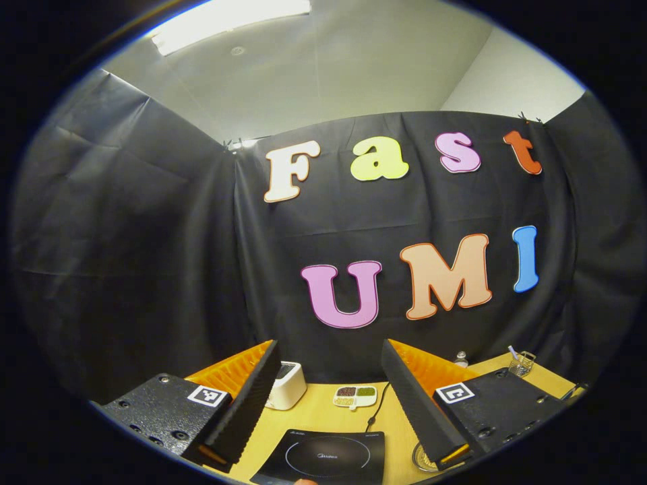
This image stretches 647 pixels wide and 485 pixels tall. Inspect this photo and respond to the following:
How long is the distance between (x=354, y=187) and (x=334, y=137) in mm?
310

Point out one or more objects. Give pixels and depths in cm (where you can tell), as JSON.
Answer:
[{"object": "white toaster", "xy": [287, 385], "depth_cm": 52.5}, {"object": "pot", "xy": [422, 459]}, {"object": "induction cooktop", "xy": [323, 459]}, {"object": "glass cup", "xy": [521, 362]}, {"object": "small divided dish", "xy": [354, 396], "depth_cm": 56.4}]

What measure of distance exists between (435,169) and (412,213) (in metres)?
0.243

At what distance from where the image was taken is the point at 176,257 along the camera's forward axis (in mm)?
563

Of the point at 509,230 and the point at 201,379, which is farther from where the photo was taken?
the point at 509,230

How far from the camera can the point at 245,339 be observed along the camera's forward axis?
751 millimetres

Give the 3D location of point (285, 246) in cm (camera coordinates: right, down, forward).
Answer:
(-14.9, 1.9, 83.4)

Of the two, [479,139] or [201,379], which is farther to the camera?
[479,139]

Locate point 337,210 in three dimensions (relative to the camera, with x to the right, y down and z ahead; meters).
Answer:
(0.052, -0.137, 0.804)

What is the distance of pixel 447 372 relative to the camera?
0.079m

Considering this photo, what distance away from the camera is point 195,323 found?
54.7 centimetres

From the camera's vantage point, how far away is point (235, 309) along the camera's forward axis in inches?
30.23

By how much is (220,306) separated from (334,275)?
44.3 centimetres

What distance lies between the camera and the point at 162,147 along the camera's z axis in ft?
1.774

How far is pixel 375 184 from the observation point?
0.784 meters

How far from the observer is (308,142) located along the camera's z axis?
890mm

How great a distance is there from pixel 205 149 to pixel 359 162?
2.274 ft

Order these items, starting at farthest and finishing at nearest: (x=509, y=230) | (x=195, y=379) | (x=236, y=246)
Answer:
1. (x=236, y=246)
2. (x=509, y=230)
3. (x=195, y=379)
